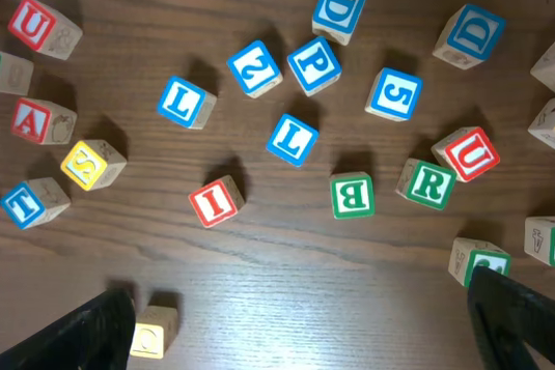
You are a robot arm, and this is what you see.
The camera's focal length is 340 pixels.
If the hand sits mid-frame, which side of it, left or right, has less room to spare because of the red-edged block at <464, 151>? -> right
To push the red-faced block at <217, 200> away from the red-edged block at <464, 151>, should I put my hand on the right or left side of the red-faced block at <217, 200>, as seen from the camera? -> right
